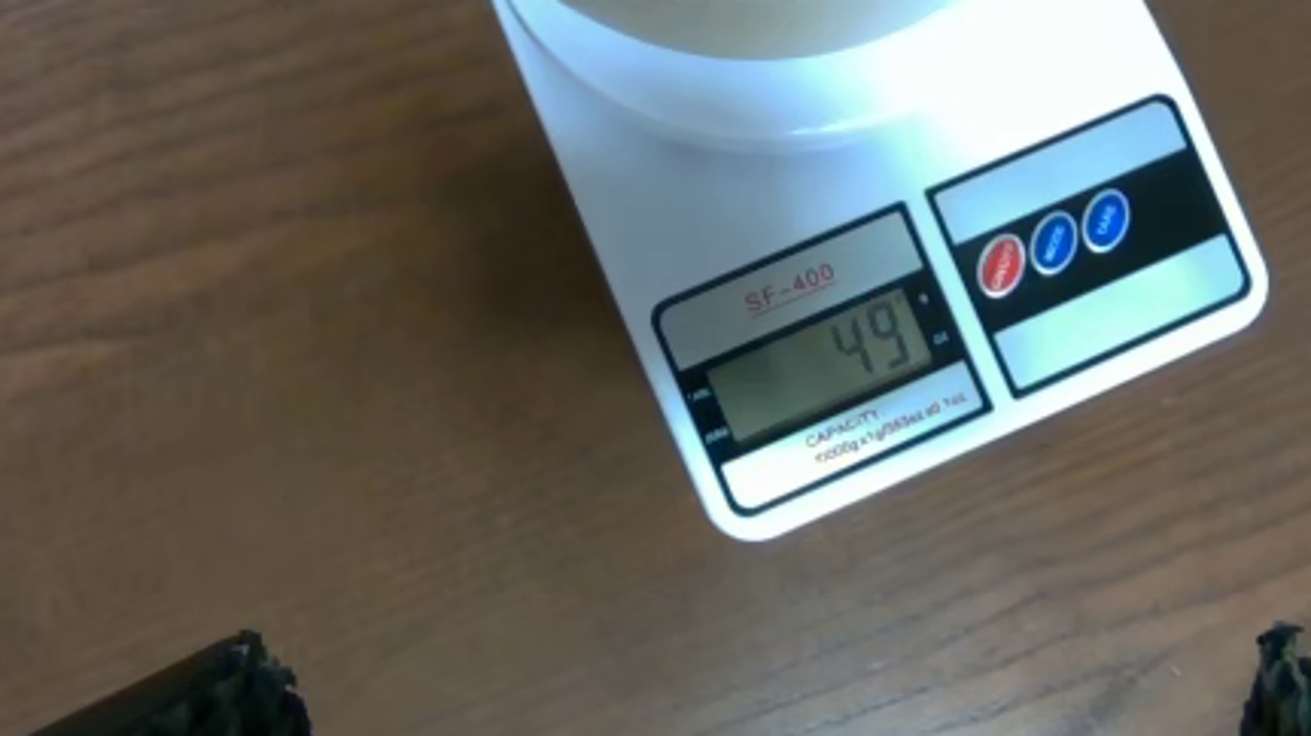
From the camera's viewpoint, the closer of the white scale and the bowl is the bowl.
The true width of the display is 2cm.
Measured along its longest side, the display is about 5cm.
